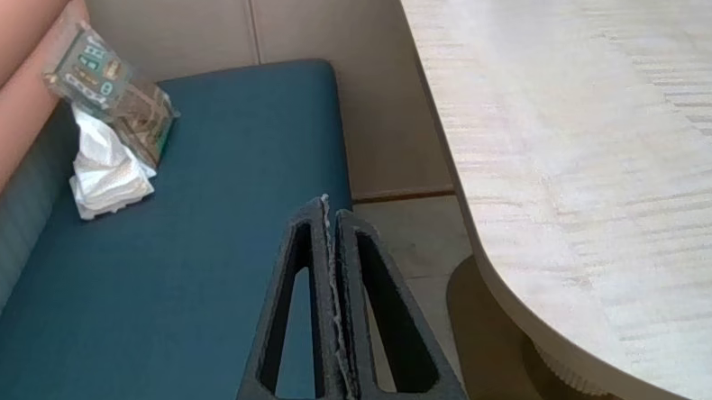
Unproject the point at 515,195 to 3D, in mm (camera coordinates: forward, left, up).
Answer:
(458, -117, 3)

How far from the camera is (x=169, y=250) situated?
0.921 metres

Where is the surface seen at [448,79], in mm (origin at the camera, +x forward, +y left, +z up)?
(618, -90, 120)

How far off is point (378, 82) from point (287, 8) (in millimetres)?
308

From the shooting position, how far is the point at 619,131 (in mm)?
519

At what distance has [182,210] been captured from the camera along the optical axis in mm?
1011

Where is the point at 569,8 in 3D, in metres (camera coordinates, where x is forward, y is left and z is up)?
(0.746, -0.245, 0.223)

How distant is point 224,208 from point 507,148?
61.1 cm

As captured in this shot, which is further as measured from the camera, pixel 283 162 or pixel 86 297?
pixel 283 162

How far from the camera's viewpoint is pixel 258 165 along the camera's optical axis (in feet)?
3.638

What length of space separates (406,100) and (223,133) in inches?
23.48

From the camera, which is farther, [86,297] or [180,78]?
[180,78]

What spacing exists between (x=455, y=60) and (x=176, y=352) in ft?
1.634

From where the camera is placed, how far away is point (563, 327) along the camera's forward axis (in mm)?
354

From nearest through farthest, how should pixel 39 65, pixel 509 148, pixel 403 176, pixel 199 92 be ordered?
1. pixel 509 148
2. pixel 39 65
3. pixel 199 92
4. pixel 403 176

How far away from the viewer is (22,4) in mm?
958

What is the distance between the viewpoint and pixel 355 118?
1.657 meters

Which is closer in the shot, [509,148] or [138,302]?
[509,148]

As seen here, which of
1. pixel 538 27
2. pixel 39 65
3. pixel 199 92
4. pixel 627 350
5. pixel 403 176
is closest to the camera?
pixel 627 350

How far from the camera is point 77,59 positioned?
1.054 m

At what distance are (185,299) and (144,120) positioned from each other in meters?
0.449

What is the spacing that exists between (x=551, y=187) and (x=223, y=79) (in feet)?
3.656

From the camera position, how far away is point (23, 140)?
883 millimetres
